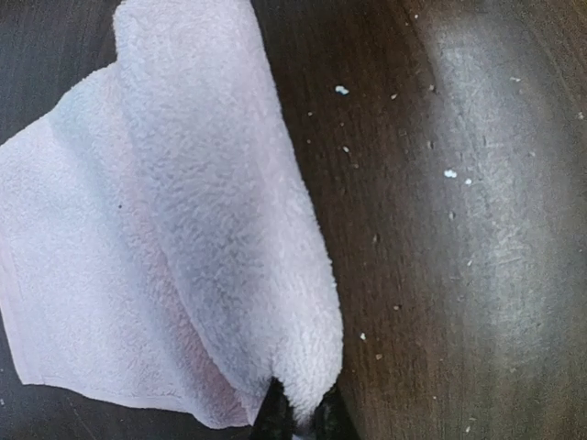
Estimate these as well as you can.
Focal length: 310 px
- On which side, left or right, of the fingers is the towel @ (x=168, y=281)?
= left
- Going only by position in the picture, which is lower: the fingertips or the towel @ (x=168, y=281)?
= the fingertips
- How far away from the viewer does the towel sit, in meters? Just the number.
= 0.103
